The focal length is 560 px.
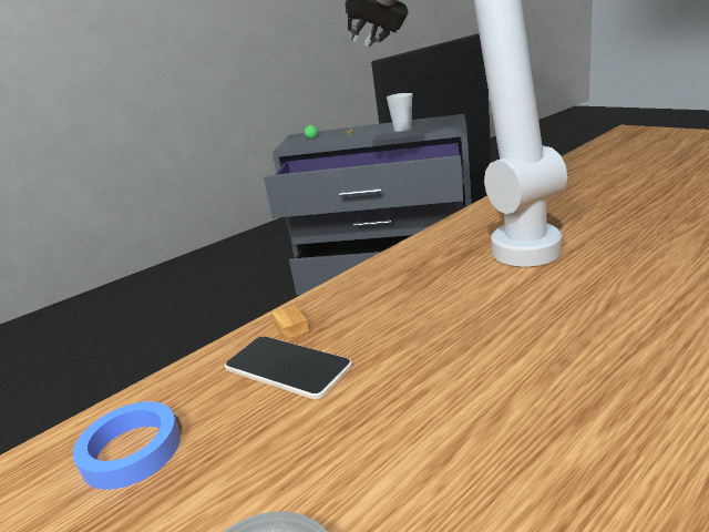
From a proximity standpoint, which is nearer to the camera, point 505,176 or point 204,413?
point 204,413

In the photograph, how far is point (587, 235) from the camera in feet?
3.011

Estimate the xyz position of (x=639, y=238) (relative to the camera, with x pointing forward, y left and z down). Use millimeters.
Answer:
(880, -446, -42)

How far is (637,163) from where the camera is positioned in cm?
119.0

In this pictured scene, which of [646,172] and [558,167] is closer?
[558,167]

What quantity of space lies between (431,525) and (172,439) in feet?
0.940

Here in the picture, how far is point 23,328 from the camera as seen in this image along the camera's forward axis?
2.574 metres

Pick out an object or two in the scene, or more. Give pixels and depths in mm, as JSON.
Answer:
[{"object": "phone", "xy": [289, 367], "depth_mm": 692}, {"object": "block", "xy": [289, 321], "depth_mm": 768}]

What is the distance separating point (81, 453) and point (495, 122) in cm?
67.2

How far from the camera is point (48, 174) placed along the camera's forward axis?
8.548 feet

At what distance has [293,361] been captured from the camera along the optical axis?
702 mm

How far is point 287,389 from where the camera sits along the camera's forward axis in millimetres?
661

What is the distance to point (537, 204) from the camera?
0.826 m

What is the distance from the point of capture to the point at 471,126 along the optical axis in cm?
232.6

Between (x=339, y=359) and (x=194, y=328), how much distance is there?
177.9 centimetres

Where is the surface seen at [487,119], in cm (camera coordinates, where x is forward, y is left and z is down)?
(238.9, -56.7, -62.3)

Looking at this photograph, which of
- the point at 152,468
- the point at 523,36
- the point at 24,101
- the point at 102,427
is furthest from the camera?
the point at 24,101

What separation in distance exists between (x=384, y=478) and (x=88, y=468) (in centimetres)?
29.6
